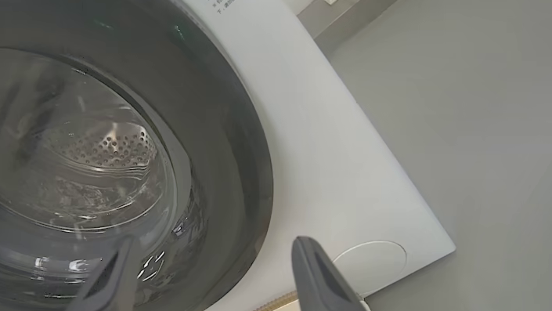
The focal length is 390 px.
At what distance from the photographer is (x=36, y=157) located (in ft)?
1.373

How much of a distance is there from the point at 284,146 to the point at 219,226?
0.358 feet

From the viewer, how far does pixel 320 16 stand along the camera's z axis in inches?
50.29

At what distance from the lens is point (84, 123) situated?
408mm

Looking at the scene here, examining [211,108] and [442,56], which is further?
[442,56]

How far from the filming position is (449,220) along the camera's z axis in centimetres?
62.8

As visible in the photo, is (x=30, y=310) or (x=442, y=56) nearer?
(x=30, y=310)

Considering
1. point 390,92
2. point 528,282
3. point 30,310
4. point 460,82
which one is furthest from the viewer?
point 390,92

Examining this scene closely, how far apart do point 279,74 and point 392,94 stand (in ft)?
1.975

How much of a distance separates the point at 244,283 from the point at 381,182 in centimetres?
22.1

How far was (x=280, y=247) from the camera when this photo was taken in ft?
1.622

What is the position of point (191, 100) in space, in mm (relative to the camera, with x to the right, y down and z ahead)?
(-73, -47, 330)

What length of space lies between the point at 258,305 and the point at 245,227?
0.204m

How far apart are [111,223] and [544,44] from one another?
77.4 cm

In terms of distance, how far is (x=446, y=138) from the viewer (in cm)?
75.0

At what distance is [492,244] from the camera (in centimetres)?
56.7

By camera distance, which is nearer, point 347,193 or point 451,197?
point 347,193

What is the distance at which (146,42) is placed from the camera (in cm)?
29.8

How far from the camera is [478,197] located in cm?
63.0

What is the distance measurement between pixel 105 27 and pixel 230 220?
0.702 ft

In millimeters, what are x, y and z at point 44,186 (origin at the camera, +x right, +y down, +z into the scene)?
(-289, 36, 440)

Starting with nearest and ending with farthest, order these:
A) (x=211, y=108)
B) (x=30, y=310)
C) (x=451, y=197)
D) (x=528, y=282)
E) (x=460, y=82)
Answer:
(x=211, y=108)
(x=30, y=310)
(x=528, y=282)
(x=451, y=197)
(x=460, y=82)

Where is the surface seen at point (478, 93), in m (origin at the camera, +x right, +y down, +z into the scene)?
(0.353, -0.105, 0.776)
